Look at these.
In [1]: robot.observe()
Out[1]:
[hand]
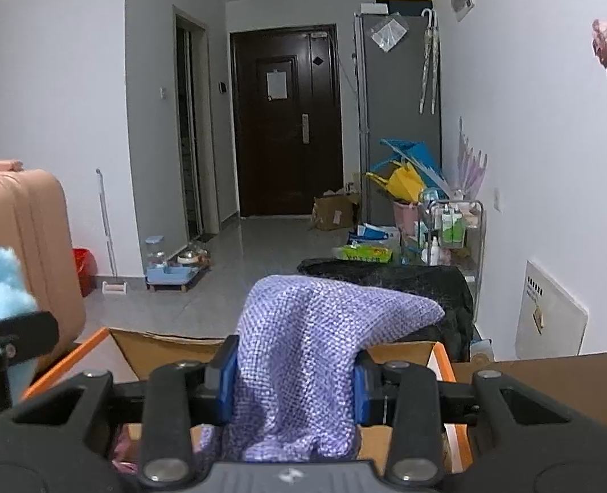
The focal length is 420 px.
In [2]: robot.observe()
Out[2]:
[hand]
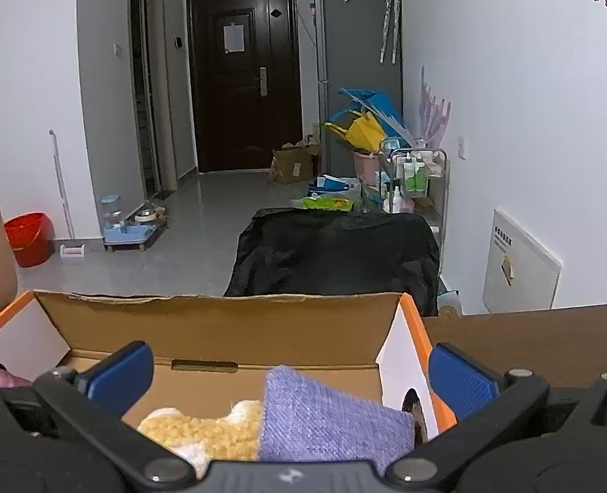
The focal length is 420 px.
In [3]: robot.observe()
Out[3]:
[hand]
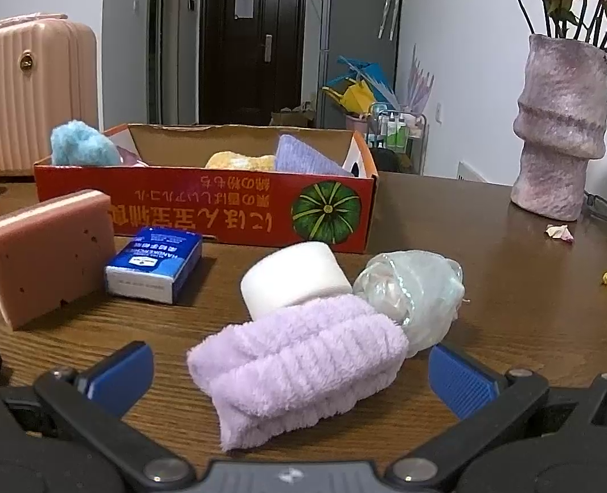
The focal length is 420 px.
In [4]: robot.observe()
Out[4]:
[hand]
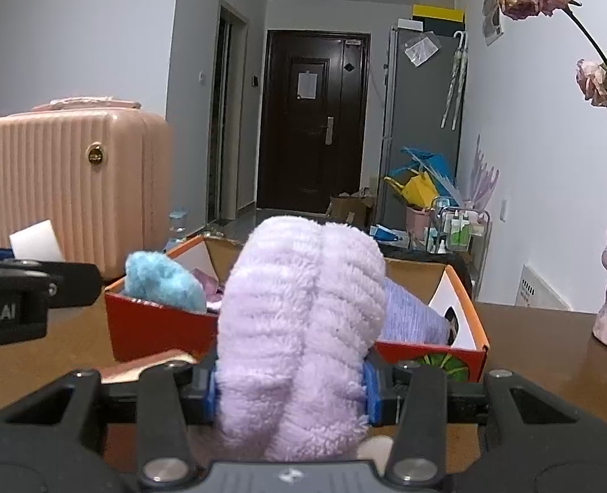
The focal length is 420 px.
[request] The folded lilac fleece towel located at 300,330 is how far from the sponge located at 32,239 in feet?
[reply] 0.4
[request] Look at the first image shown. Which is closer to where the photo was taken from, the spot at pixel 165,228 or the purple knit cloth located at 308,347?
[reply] purple knit cloth located at 308,347
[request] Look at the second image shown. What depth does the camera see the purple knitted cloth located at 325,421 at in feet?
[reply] 0.6
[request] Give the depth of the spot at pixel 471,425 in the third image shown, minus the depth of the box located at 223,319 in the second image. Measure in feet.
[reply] -0.8
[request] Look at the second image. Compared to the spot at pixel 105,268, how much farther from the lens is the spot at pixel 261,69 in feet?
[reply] 6.0
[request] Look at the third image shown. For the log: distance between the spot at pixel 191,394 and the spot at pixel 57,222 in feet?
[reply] 0.5
